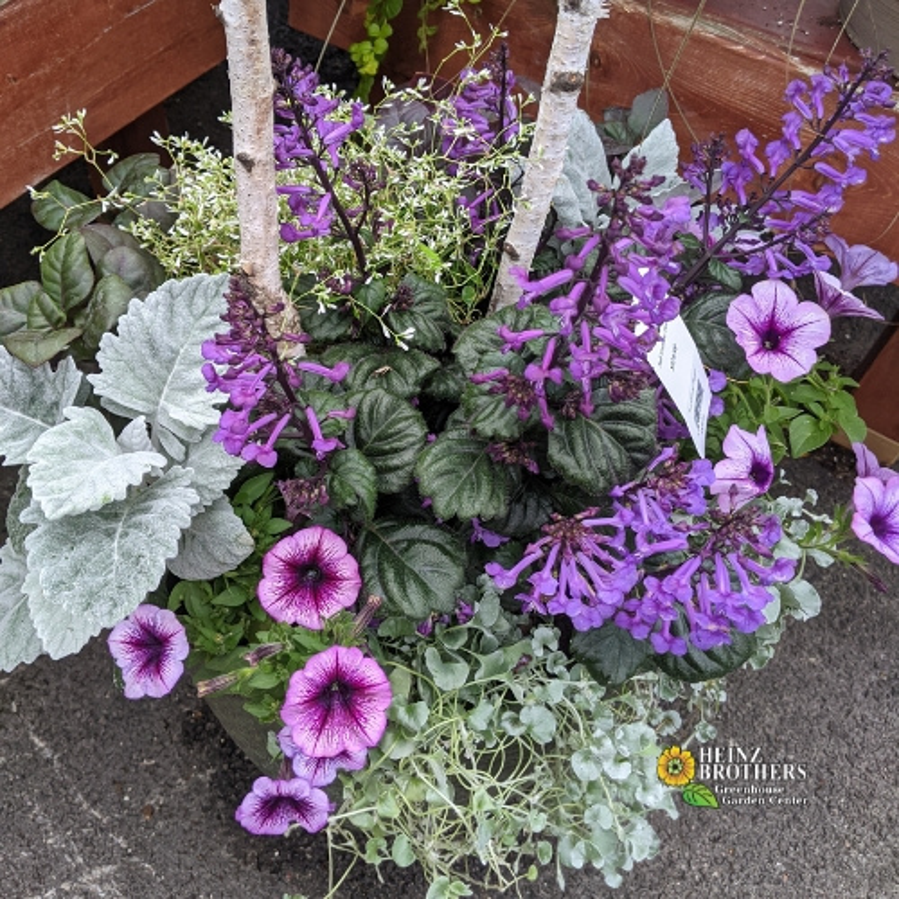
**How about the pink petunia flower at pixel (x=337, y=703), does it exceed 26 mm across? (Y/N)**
Y

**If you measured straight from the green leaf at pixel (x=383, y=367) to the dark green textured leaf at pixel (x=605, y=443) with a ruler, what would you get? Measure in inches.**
6.5 in

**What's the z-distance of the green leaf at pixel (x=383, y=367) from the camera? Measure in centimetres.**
97.2 cm

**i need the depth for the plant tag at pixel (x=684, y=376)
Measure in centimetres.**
91.4 cm

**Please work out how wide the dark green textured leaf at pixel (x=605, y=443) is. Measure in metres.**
0.068 m

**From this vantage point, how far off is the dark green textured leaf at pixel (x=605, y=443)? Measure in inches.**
35.1 in

